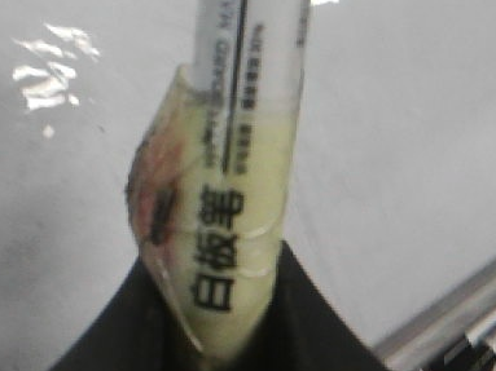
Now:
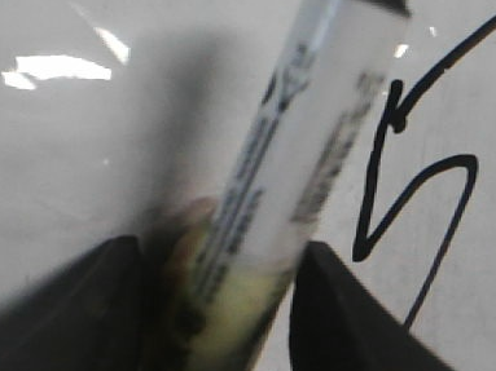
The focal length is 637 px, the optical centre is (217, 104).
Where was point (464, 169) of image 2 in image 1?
hidden
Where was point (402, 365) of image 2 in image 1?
on the gripper
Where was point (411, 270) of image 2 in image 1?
hidden
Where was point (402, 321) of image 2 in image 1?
on the gripper
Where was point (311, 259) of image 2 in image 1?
on the gripper
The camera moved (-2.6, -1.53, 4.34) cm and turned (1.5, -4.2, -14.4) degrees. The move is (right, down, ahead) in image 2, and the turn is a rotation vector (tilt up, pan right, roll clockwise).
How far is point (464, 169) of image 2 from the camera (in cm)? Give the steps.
Match in image 1: hidden, so can't triangulate
Depth by eye: about 16.0 cm
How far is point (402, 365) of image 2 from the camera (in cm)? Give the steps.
Match in image 1: it moves with the camera, so can't triangulate
Depth by eye: about 7.7 cm
